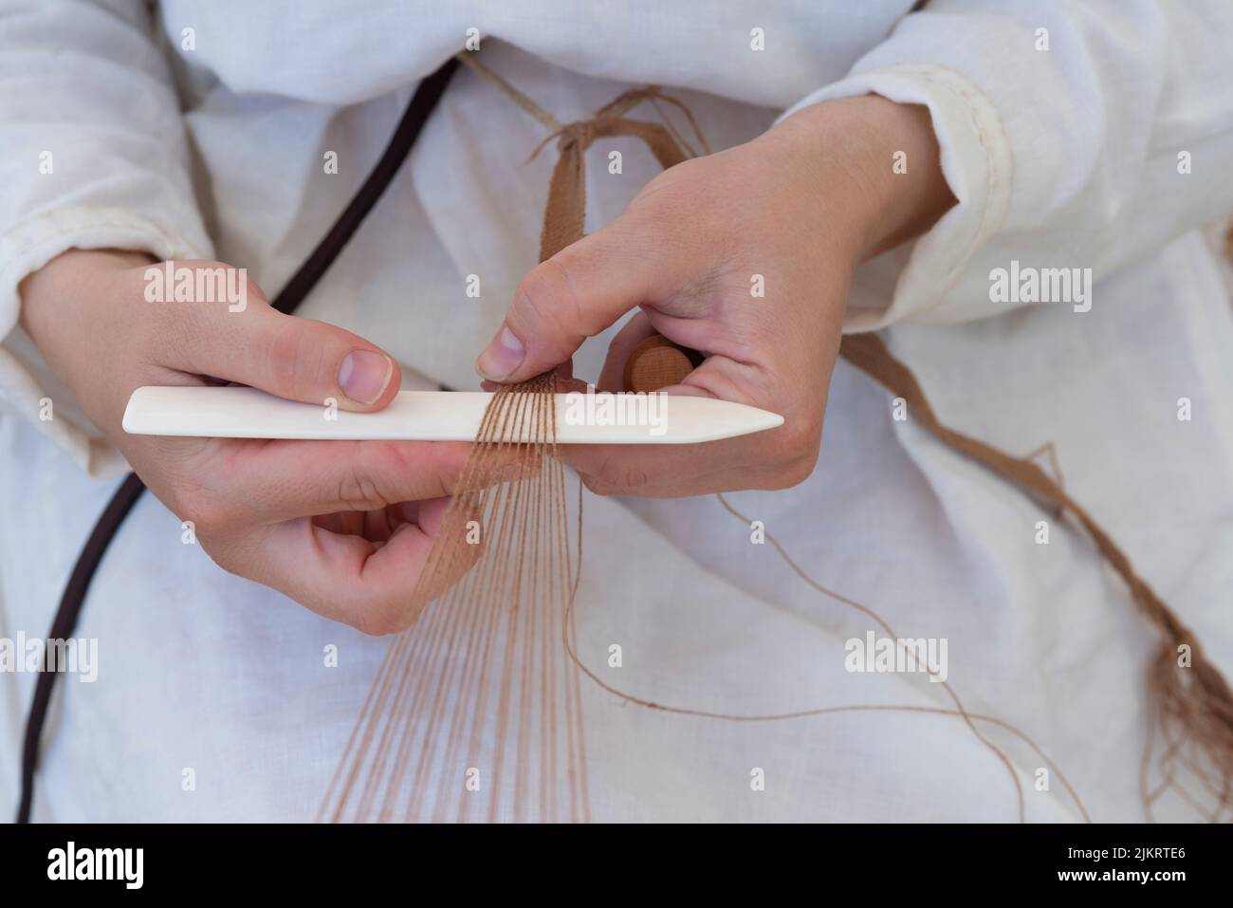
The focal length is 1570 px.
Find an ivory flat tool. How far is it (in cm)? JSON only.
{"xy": [439, 416], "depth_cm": 44.2}
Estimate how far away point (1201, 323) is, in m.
0.604
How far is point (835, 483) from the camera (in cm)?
58.3
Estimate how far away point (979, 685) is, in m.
0.548
